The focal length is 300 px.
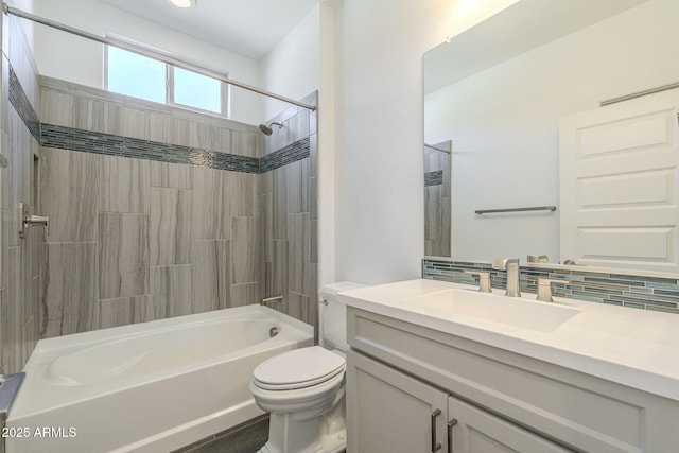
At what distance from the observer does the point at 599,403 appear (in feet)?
1.85

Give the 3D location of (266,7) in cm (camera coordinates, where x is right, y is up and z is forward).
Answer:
(-53, 161, 217)

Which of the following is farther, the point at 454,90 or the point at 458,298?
the point at 454,90

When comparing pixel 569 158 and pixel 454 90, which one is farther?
pixel 454 90

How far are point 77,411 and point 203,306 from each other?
3.84ft

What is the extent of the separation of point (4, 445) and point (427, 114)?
2234 millimetres

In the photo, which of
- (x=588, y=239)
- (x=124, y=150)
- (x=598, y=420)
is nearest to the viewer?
(x=598, y=420)

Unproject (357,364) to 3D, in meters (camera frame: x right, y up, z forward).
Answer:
(0.06, -0.51, 1.08)

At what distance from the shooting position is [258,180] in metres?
2.78

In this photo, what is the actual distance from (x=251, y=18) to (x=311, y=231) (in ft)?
5.65

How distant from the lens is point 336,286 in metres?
1.86

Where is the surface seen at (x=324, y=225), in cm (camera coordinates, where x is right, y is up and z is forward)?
(-11, 1, 210)

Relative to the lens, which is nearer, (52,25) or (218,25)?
(52,25)

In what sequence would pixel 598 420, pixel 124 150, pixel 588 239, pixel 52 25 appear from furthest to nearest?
pixel 124 150 > pixel 52 25 > pixel 588 239 > pixel 598 420

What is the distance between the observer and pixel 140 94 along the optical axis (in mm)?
2314

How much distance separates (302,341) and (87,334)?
4.71 ft

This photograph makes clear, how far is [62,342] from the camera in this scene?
1.89 meters

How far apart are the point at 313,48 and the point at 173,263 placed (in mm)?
1956

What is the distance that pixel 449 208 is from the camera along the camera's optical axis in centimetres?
144

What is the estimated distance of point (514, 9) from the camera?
119cm

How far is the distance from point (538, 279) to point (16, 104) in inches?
93.5

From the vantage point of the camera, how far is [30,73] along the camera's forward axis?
1.64 metres

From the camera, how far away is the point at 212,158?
8.30ft
